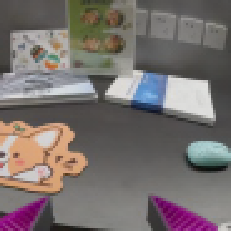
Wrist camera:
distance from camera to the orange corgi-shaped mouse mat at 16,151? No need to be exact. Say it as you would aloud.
Thirty-eight centimetres
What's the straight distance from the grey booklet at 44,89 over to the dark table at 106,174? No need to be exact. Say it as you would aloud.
Thirty-five centimetres
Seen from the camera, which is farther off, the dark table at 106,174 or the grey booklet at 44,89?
The grey booklet
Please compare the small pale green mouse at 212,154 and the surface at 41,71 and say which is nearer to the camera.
The small pale green mouse at 212,154
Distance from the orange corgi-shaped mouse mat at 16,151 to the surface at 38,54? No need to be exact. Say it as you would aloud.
Forty-five centimetres
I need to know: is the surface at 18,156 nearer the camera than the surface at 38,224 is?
No
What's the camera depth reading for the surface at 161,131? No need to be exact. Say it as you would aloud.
Forty-nine centimetres
